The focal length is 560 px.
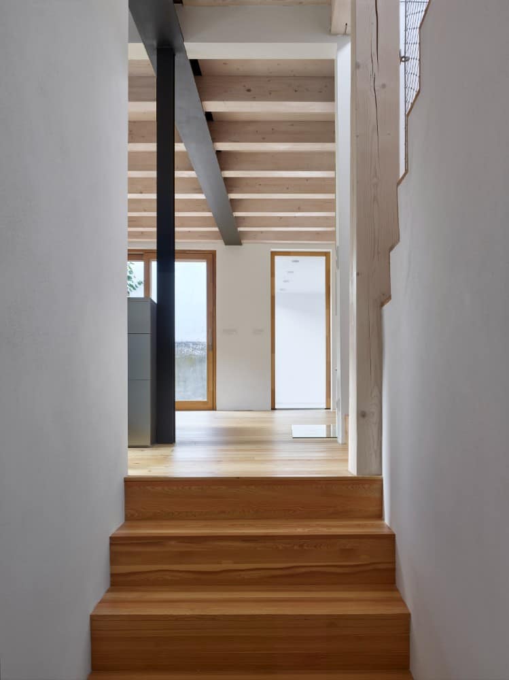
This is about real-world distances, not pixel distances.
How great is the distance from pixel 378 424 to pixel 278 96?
2.96 meters

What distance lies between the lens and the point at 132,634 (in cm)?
196

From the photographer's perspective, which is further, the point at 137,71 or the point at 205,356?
the point at 205,356

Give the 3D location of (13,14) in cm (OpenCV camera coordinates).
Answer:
(-58, -78, 135)

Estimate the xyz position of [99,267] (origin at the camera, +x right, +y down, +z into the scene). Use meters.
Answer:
(-0.58, -0.27, 2.10)

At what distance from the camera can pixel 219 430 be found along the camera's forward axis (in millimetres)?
4715

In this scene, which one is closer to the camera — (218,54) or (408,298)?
(408,298)

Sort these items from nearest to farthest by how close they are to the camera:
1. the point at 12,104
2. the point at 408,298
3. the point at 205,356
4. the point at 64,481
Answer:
1. the point at 12,104
2. the point at 64,481
3. the point at 408,298
4. the point at 205,356

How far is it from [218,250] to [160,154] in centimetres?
432

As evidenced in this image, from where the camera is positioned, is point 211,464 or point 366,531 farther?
point 211,464

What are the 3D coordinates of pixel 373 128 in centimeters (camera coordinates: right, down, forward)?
(55, -97, 259)

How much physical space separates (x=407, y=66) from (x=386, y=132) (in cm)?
43

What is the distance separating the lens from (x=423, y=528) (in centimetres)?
181

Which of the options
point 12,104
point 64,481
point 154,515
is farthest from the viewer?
point 154,515

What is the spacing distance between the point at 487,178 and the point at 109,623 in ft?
5.98

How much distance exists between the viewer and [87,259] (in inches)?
76.4

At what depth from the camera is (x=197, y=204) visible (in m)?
7.16

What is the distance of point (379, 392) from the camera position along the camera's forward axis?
251 centimetres

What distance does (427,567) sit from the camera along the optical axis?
1.76m

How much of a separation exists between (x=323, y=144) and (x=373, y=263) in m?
2.91

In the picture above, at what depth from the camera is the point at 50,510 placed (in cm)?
156

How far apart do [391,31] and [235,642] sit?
8.73 feet

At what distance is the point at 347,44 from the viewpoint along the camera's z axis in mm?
3777
